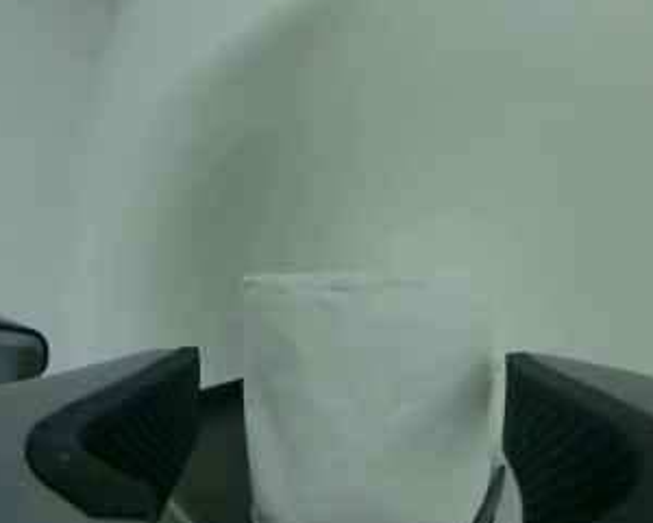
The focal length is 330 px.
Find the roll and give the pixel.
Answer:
(371, 410)

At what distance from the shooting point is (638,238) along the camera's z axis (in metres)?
0.100

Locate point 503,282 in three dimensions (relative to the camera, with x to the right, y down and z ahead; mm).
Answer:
(79, 11, 138)

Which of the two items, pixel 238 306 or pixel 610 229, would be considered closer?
pixel 610 229

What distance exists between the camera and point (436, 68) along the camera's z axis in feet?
0.504

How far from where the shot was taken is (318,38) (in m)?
0.211

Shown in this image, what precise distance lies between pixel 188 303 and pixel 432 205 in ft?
0.839

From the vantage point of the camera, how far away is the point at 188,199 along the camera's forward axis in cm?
32.5

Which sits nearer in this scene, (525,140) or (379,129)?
(525,140)

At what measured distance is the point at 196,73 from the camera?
34.1 cm

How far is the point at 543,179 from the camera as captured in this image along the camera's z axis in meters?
0.125

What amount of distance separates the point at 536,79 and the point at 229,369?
287mm

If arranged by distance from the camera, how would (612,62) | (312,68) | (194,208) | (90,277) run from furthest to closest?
1. (90,277)
2. (194,208)
3. (312,68)
4. (612,62)

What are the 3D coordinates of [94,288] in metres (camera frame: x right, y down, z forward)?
(-0.447, 0.066, 0.574)

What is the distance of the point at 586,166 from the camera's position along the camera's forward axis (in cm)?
11.2

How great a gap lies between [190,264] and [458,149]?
0.872 feet

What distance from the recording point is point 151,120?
42.6 cm

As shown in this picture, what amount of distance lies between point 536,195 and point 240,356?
0.230 m
